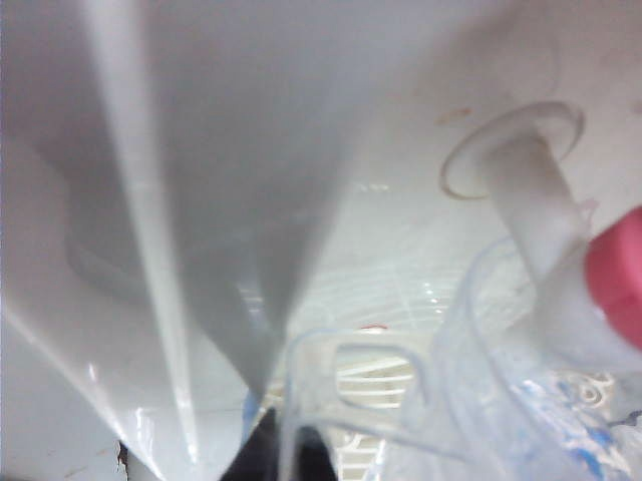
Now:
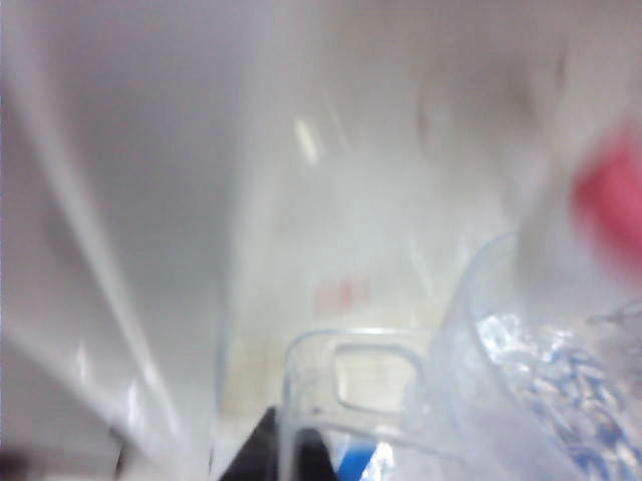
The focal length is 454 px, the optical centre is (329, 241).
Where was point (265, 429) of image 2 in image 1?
on the gripper
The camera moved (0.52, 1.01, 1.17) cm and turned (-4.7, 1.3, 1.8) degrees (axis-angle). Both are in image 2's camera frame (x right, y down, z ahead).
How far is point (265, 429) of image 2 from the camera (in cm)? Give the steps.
In image 1: it moves with the camera, so can't triangulate
Depth ≈ 8.8 cm
